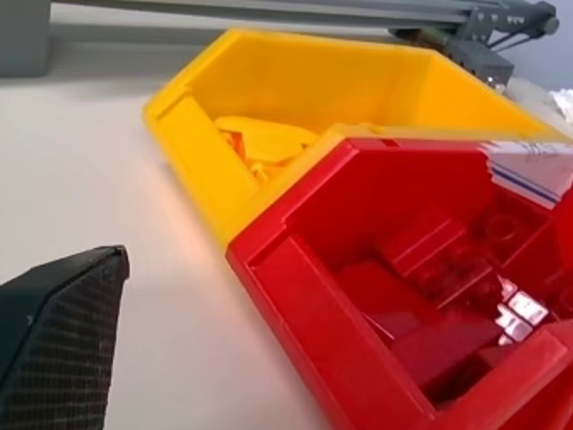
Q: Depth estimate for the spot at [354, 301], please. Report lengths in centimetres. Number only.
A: 24.4
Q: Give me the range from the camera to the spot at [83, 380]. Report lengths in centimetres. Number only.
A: 8.2
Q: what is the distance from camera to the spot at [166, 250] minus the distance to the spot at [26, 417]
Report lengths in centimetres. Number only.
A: 22.2
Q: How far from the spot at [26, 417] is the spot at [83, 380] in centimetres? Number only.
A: 1.6
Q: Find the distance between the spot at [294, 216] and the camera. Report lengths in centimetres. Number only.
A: 24.8
